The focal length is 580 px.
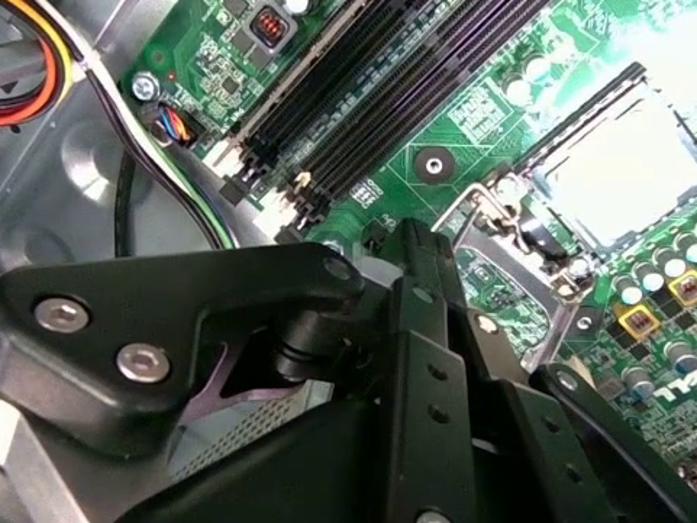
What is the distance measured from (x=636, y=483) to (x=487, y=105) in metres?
0.11

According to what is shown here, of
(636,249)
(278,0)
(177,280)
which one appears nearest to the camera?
(177,280)

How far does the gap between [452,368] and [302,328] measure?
0.03 metres

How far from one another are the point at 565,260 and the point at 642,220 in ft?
0.08

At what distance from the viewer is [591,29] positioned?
149 millimetres

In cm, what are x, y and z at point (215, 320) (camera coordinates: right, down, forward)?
(-2.1, 1.0, 9.2)

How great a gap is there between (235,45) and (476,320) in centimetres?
10.0

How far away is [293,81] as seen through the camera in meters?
0.15

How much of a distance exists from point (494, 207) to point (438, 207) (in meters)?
0.02

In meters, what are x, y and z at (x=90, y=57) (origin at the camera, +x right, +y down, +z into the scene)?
(-0.068, -0.053, 0.155)

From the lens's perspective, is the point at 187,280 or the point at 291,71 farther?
the point at 291,71

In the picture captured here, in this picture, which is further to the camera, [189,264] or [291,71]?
[291,71]

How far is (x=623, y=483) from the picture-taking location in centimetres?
9.6

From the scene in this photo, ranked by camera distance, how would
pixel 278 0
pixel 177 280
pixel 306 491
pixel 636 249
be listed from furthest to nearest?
pixel 636 249 > pixel 278 0 > pixel 177 280 > pixel 306 491

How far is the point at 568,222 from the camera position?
0.17 metres

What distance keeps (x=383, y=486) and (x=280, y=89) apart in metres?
0.11

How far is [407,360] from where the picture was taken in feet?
0.30

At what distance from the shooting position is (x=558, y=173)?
0.16m

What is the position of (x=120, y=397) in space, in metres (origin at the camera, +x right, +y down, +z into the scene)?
(-0.028, 0.017, 0.070)

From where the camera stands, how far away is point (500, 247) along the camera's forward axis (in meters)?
0.18

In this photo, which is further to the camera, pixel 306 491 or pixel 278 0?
pixel 278 0

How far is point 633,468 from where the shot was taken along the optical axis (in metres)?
0.10

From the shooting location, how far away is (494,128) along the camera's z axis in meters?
0.17
